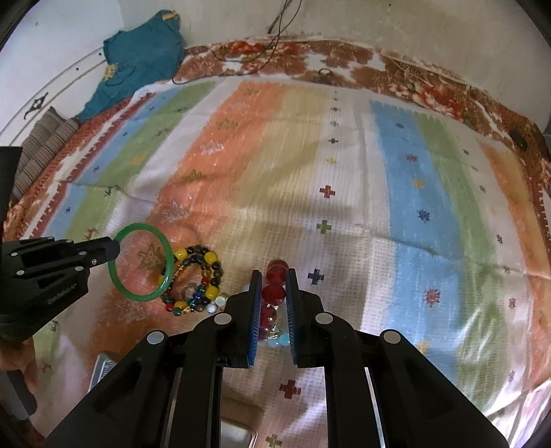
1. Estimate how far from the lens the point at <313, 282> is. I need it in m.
About 0.214 m
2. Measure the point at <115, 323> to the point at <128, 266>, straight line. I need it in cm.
About 7.6 cm
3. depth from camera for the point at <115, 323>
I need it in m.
About 0.182 m
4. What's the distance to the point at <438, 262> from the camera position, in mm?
About 211 mm
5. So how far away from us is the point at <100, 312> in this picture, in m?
About 0.186 m
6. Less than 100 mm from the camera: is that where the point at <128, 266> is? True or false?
False
